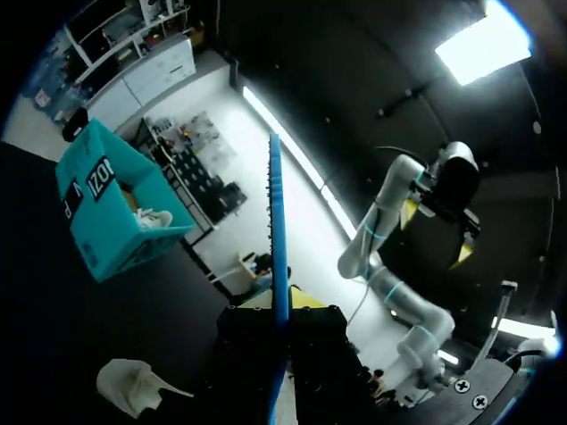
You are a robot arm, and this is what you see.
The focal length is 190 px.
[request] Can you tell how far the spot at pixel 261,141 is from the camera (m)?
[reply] 3.30
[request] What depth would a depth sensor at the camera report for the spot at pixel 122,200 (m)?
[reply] 0.21
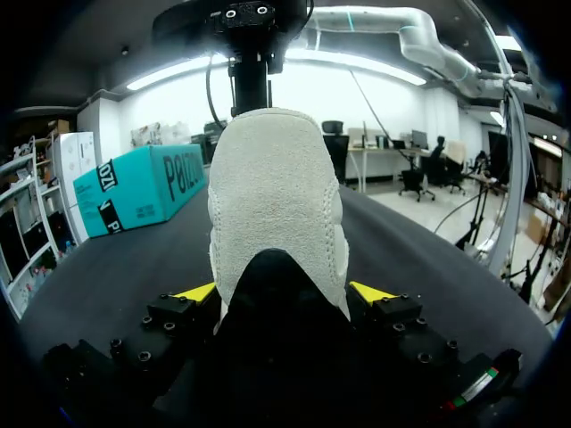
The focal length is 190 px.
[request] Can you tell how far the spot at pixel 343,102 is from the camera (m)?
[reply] 2.89
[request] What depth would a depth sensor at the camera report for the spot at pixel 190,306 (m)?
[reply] 0.07
